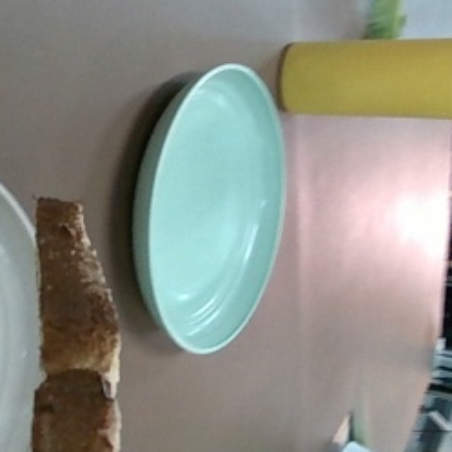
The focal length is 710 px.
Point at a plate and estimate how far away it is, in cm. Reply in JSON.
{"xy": [211, 182], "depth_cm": 52.4}
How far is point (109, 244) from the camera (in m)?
0.43
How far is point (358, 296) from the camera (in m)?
0.92
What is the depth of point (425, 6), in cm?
103.2
